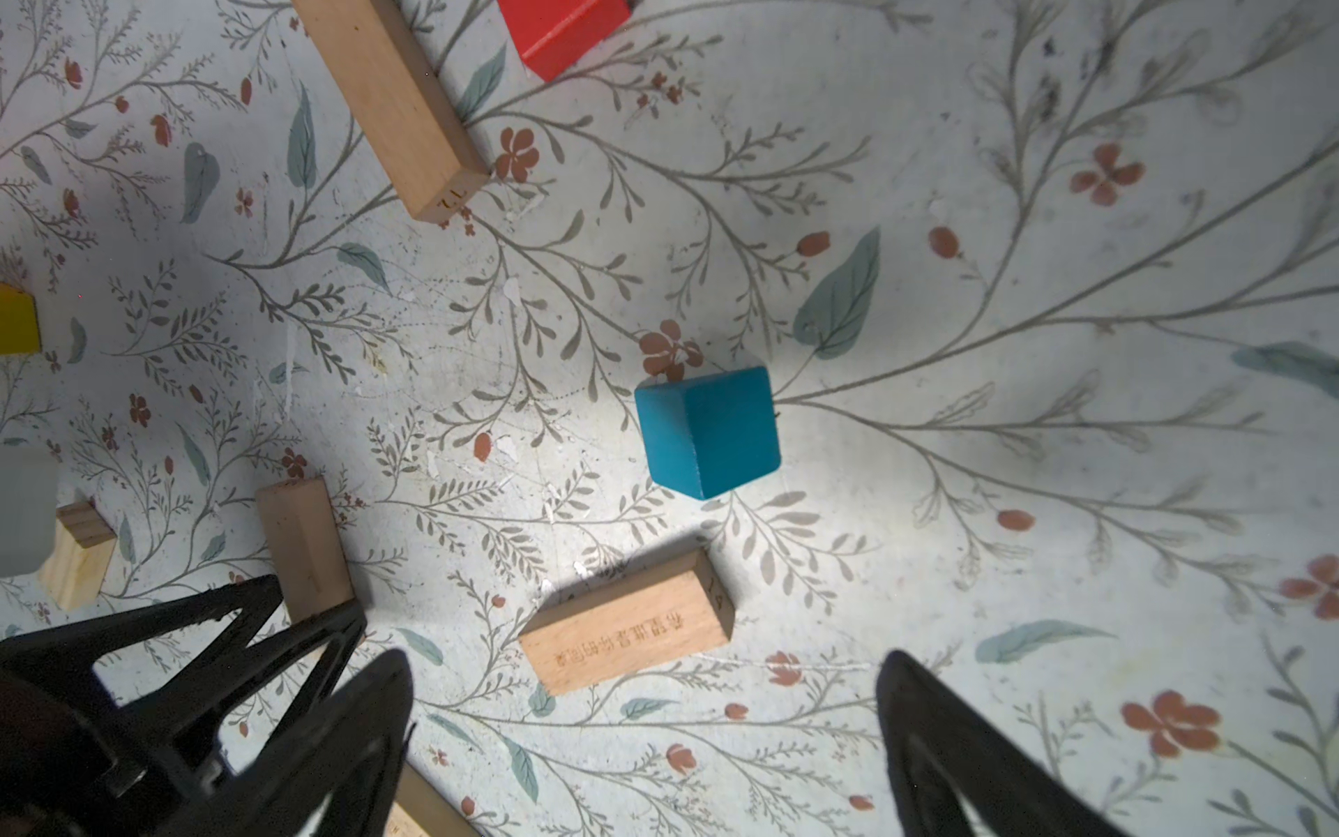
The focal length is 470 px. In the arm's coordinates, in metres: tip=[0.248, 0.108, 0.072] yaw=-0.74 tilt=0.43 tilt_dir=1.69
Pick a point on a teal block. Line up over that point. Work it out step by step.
Teal block: pixel (710, 431)
Spot straight below the gripper: (704, 533)
Gap right in the picture ~ 0.004 m
Gap up in the picture ~ 0.037 m
Picture right, in the arm's axes = (cos(yaw), sin(yaw)) = (cos(-0.74), sin(-0.74)) = (0.738, -0.674)
Picture up, in the arm's axes = (-sin(yaw), cos(yaw)) = (0.674, 0.738)
Move = gap right * picture right + gap up * picture up = 0.004 * (0.738, -0.674) + 0.037 * (0.674, 0.738) = (0.028, 0.025) m
New position = tip + move = (0.248, 0.108) + (0.028, 0.025) = (0.276, 0.133) m
Length of the move = sqrt(0.028**2 + 0.025**2) = 0.038 m
Lined up before moving (within 0.02 m)? 0.038 >= 0.02, so no
